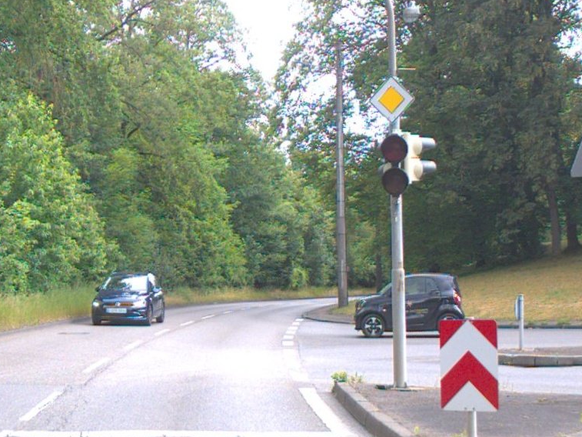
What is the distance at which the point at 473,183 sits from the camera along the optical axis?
5584 cm

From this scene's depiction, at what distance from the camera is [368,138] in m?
54.7

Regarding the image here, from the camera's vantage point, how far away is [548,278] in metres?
44.5

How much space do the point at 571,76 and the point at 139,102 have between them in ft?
62.7

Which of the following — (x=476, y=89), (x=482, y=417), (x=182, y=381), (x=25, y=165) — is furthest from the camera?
(x=476, y=89)

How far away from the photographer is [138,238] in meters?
57.6

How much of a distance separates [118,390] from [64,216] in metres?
20.7

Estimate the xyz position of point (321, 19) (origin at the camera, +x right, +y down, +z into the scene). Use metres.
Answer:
(1.24, -7.88, 52.53)

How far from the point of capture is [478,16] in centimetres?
4791

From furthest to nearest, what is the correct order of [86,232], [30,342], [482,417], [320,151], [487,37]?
[320,151]
[487,37]
[86,232]
[30,342]
[482,417]

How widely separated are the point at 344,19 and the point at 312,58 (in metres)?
2.12

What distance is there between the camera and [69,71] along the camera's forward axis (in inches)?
1908

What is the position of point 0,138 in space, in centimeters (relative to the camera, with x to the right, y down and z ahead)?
(-906, -239, 3826)

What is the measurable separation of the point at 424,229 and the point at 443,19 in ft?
28.8

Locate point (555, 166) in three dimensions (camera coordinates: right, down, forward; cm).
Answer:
(954, -176, 4648)

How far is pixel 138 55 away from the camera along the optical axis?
189 feet

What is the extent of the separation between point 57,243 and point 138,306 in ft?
11.6

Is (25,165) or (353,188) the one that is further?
(353,188)

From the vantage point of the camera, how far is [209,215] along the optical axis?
242 feet

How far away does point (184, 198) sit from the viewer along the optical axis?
222ft

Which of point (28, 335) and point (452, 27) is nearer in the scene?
point (28, 335)

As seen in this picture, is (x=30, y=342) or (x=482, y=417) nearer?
(x=482, y=417)

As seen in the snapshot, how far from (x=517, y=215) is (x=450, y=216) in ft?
18.2
